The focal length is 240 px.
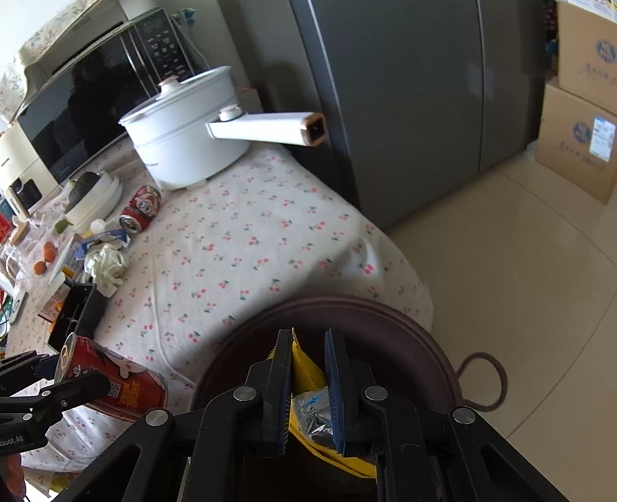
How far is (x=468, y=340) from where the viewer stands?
380 millimetres

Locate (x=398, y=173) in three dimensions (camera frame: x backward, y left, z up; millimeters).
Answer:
(-497, -181, 166)

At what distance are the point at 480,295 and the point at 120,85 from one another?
3.031ft

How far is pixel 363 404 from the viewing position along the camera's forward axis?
0.239 ft

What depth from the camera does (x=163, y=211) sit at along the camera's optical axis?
0.412 m

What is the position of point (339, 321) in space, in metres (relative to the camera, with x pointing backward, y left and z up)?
(-0.280, -0.034, -0.070)

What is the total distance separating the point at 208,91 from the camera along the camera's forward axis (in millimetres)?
354

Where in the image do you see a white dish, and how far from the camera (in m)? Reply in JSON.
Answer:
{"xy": [96, 197], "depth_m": 0.439}

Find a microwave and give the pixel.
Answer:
(89, 97)

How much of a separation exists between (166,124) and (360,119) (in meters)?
0.321

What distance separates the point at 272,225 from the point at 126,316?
0.222 meters

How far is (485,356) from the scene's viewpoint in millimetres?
353

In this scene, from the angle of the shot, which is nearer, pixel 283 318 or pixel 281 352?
pixel 281 352

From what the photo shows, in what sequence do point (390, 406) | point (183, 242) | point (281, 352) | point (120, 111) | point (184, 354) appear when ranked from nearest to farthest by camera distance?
point (390, 406) → point (281, 352) → point (184, 354) → point (183, 242) → point (120, 111)

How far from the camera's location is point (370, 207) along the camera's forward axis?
0.522 metres

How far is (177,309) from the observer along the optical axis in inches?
10.48

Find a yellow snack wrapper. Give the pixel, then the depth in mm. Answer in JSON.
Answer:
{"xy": [304, 372], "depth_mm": 111}

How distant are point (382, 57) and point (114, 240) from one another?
56.3cm

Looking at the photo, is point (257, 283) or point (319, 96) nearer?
point (257, 283)

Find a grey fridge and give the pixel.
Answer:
(404, 97)

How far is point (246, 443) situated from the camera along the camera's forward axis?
0.061 m
